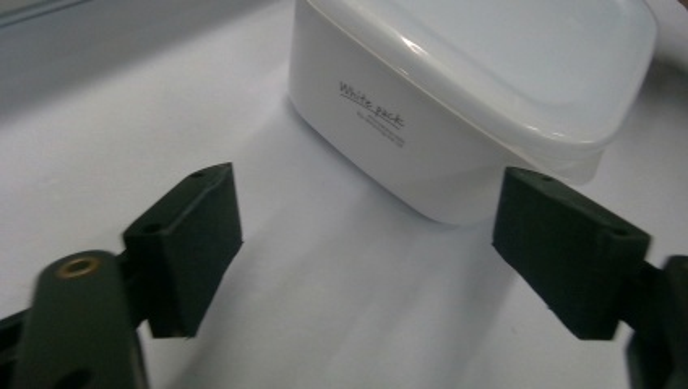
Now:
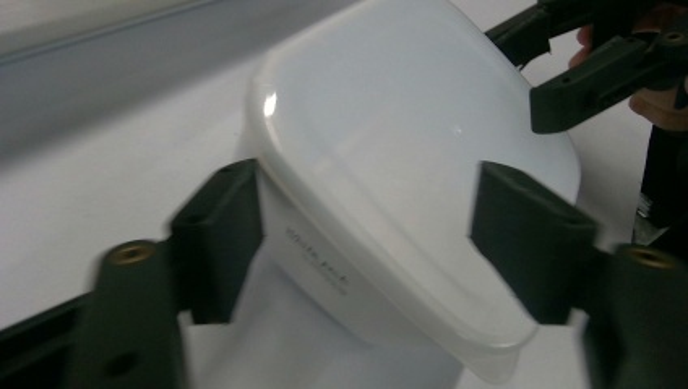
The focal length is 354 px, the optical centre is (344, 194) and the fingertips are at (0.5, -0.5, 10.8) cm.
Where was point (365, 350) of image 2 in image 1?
[440, 234]
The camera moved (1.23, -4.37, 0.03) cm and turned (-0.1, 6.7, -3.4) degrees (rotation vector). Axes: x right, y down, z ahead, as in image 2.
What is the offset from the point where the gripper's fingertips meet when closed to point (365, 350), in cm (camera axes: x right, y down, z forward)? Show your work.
In image 1: (440, 234)
Lens distortion: small
Corrected for the turn = (440, 234) rotated by (0.1, -6.7, 3.4) degrees = (394, 237)
Parallax in y = 237 - 350 = -113 px
Pixels from centre = 237 - 194 = 43 px
Depth = (focal length × move down - pixels from centre × move ahead) / parallax = (354 × (-4.37) - 43 × 0.03) / (-113) = (-1546.98 - 1.29) / (-113) = -1548.27 / (-113) = 13.7 cm
Right of the camera = (x - centre x) × depth / focal length = (365 - 344) × 13.7 / 354 = 0.8 cm
Down from the camera = (y - centre y) × depth / focal length = (350 - 194) × 13.7 / 354 = 6.0 cm
Offset = (right, down, depth) - fingertips = (0.8, 6.0, 13.7) - (0.5, -0.5, 10.8) = (0.3, 6.5, 2.9) cm
Is that point where the fingertips would close? no
